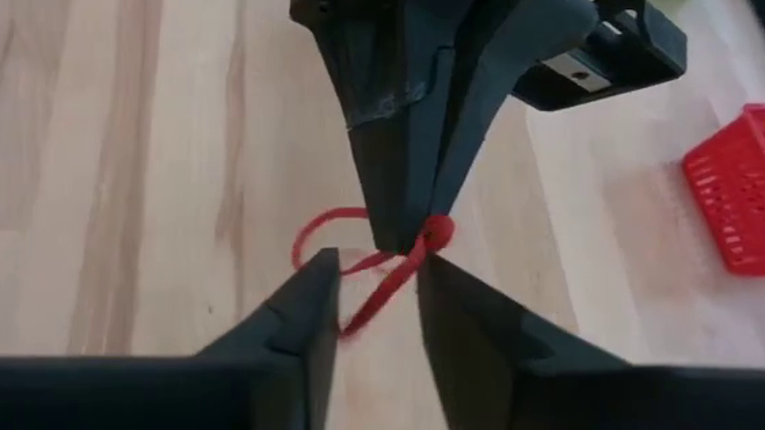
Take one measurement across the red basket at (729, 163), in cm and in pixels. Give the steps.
Actual size ≈ 9.6 cm
Edge pixels: (727, 125), (727, 267)
Apparent size = 267 − 125 = 142 px
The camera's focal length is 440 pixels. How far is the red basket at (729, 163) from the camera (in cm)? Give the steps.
Distance from the camera = focal length × actual size / apparent size = 440 × 9.6 / 142 = 29.7 cm
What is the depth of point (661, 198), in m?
0.303
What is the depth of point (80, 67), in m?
0.228
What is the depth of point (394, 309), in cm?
22.5
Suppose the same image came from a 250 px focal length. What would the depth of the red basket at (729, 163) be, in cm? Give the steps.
Distance from the camera = focal length × actual size / apparent size = 250 × 9.6 / 142 = 16.9 cm
